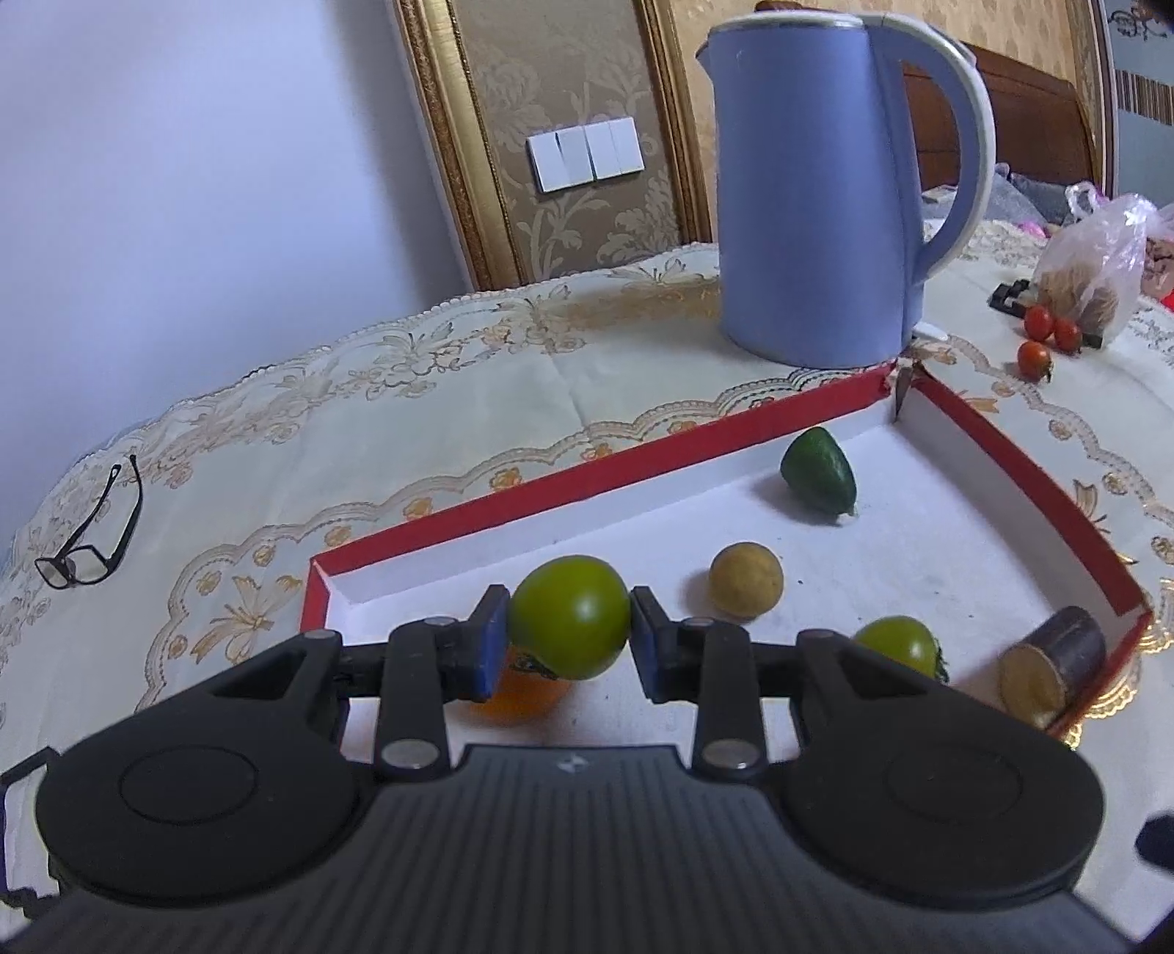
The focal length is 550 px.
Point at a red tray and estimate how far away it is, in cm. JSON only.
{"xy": [588, 470], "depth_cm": 24.7}
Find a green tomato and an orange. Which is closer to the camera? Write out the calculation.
Green tomato: pixel (571, 615), depth ≈ 13.0 cm
Orange: pixel (518, 694), depth ≈ 17.5 cm
Comparison: 13.0 < 17.5
Closer to the camera: green tomato
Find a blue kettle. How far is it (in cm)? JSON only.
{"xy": [830, 191], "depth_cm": 26.7}
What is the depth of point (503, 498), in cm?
24.5
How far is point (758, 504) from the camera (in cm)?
24.8
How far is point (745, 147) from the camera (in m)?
0.28
